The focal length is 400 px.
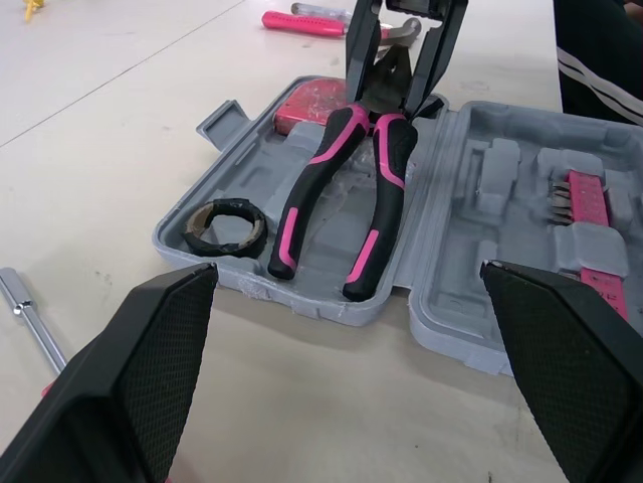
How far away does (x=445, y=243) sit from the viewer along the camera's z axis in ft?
0.629

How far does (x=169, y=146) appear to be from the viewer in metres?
0.268

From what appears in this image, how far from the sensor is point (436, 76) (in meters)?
0.210

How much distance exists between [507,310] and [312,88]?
250 mm

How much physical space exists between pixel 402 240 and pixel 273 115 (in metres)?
0.143

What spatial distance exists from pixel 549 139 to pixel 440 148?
85mm

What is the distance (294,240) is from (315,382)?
0.211 feet

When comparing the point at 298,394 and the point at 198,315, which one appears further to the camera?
the point at 298,394

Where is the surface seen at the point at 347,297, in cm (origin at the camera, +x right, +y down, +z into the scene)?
(1.2, 2.4, 17.2)

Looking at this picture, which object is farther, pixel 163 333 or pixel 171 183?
pixel 171 183

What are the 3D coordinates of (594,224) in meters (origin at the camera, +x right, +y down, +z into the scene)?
(0.135, -0.008, 0.189)

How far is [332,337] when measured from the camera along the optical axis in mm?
161

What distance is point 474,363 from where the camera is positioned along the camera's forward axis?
154 millimetres

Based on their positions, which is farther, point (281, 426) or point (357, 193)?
point (357, 193)

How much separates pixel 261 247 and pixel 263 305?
3.8 cm

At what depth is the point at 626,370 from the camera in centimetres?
5.6

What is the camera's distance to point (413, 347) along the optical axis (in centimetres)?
15.7

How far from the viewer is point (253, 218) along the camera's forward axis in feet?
0.678

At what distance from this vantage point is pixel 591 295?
71mm

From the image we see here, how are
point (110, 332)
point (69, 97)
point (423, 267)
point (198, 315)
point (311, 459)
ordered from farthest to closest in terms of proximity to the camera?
point (69, 97)
point (423, 267)
point (311, 459)
point (198, 315)
point (110, 332)

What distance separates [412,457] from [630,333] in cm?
9.2

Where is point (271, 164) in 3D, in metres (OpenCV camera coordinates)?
(-0.029, -0.047, 0.241)

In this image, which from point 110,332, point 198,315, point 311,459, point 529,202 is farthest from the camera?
point 529,202
